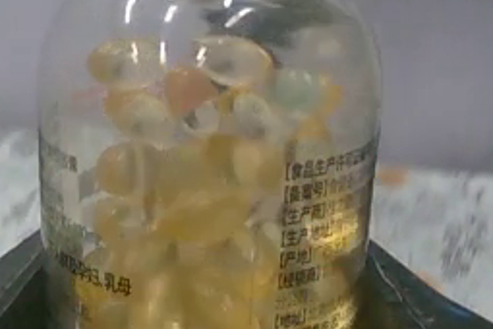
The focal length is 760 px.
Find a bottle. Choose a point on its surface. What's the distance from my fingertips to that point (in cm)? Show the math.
Where the fingertips would meet: pixel (204, 246), depth ≈ 14.9 cm
Bottle: pixel (211, 88), depth ≈ 9.5 cm
Forward = object depth - fingertip depth = 9.5 - 14.9 = -5.4 cm
Right of the fingertips ≈ 0.1 cm
Down from the fingertips ≈ -2.6 cm
Total distance = sqrt(forward^2 + right^2 + down^2) = sqrt((-5.4)^2 + 0.1^2 + (-2.6)^2) = 6.0 cm
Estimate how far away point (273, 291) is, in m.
0.10
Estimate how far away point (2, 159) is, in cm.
84.2
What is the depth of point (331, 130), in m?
0.10
